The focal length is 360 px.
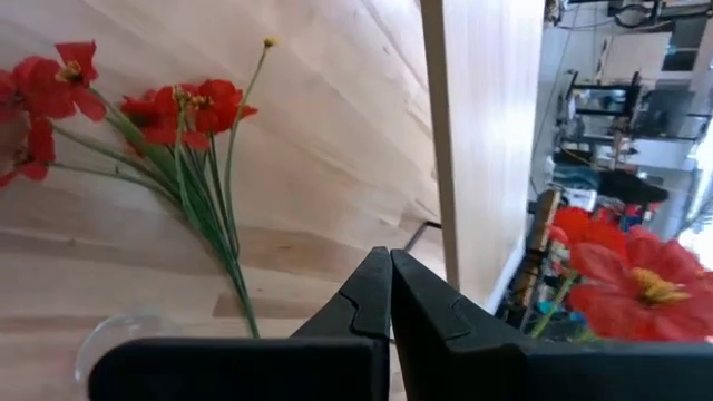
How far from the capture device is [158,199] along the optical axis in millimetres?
236

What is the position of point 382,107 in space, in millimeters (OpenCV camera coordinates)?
(27, -110, 412)

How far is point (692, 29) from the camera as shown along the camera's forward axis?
3.90 metres

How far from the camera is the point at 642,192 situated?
494.6 centimetres

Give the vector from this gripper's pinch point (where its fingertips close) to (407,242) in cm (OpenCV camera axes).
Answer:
(6.2, 3.8, 42.6)

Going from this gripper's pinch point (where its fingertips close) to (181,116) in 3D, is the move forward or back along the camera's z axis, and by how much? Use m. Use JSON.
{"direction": "forward", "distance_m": 0.102}

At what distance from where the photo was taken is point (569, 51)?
492.2cm

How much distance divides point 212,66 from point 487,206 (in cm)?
23.7

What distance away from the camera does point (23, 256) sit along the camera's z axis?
187 mm

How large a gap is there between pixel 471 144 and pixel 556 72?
17.813ft

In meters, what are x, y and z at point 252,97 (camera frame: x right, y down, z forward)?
(-0.081, -0.081, 0.275)

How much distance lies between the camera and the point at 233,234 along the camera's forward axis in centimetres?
28.4

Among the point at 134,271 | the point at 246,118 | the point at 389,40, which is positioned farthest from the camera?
the point at 389,40

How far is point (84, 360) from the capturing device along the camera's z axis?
0.22 metres

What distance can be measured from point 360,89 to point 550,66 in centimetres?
496.3

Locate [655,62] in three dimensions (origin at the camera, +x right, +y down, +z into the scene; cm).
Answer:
(360.5, -170.9, 433.4)

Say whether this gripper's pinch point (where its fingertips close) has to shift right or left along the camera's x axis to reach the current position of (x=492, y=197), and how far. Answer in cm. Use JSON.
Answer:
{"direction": "right", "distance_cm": 10.5}

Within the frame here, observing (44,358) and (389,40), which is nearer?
(44,358)

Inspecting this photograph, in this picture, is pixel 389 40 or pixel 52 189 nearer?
pixel 52 189

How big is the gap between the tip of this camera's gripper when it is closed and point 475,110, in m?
0.16

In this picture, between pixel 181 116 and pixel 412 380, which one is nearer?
pixel 412 380

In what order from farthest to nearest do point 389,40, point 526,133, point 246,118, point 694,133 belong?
point 694,133 > point 389,40 > point 526,133 > point 246,118

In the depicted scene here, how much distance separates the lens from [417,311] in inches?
2.87

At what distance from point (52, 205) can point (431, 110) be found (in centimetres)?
21.4

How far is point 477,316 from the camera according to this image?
66mm

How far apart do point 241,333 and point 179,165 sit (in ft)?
0.56

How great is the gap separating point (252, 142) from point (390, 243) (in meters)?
0.27
